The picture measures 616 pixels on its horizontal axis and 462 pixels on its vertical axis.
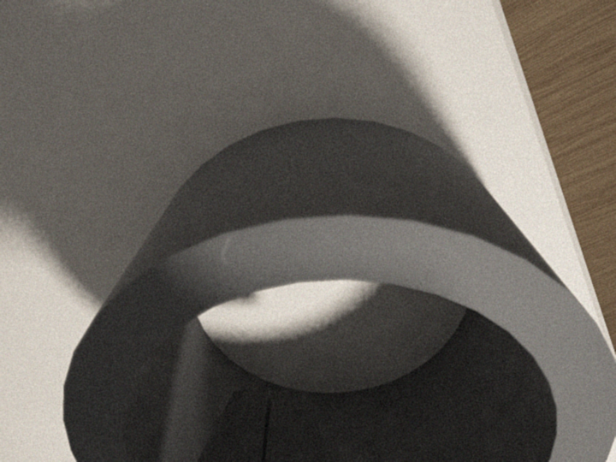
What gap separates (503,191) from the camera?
0.356 ft

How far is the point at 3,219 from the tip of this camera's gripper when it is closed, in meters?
0.081

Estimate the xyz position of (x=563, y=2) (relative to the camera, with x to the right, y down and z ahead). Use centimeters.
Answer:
(51.8, -46.4, 92.5)

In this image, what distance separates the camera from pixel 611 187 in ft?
3.663

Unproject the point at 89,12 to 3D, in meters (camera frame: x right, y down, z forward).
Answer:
(-0.044, -0.044, 0.091)

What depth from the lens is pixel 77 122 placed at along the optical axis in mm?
102

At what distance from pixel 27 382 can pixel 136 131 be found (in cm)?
9.3

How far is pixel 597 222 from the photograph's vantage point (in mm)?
1163

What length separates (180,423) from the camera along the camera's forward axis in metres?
0.105

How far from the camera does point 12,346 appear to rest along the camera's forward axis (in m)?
0.135

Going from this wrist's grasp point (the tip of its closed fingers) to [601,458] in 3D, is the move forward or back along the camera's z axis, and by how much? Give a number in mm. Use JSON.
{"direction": "back", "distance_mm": 24}

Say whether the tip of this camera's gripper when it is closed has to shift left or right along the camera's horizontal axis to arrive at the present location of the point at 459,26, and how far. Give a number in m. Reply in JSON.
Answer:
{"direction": "right", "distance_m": 0.039}

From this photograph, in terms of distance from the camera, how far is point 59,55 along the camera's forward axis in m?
0.095

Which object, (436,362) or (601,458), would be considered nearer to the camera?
(601,458)

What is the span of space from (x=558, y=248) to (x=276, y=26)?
3.42 inches

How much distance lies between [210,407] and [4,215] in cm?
7.1

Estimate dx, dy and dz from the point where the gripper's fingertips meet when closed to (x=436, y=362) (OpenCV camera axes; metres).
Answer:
(0.045, -0.003, 0.026)

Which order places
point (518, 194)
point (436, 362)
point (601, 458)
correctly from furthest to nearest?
point (436, 362) > point (518, 194) > point (601, 458)

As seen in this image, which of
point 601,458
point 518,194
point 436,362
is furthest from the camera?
point 436,362

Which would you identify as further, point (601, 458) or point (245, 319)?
point (245, 319)

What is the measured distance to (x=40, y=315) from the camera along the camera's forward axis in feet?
0.423

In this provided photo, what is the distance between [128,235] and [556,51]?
1098mm

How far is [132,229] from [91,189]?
0.53 inches

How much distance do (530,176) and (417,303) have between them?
0.043 m

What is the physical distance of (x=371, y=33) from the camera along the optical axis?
9.2cm

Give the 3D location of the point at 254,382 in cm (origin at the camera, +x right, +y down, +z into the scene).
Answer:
(-1.6, 4.5, 13.7)
